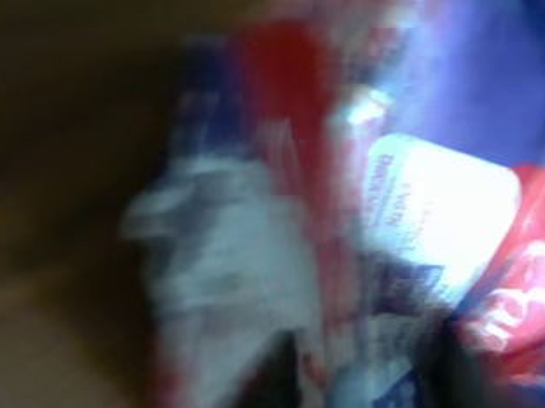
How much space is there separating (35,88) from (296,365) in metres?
0.103

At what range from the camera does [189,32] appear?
0.600 ft

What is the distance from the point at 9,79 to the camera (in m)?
0.145

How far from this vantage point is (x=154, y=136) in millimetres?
174

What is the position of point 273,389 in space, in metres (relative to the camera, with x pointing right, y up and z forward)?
(0.000, -0.024, 0.076)

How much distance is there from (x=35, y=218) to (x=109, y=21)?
57mm

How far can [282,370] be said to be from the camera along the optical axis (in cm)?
8.1

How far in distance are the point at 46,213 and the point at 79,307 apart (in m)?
0.026

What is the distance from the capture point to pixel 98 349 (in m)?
0.162

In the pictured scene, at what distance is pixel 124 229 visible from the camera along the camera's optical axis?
168 millimetres

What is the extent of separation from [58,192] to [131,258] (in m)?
0.028

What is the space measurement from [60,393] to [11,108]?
0.234ft

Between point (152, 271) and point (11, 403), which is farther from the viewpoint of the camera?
point (152, 271)

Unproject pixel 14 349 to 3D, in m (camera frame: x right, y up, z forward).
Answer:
(-0.060, -0.034, 0.146)

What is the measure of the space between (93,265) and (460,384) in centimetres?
11.2

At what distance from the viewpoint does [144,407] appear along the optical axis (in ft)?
0.564

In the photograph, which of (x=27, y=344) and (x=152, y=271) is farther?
(x=152, y=271)

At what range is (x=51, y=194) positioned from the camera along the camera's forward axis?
6.01 inches

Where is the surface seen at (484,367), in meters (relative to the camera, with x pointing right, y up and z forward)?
(0.030, -0.023, 0.076)

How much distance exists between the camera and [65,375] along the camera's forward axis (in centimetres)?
15.5
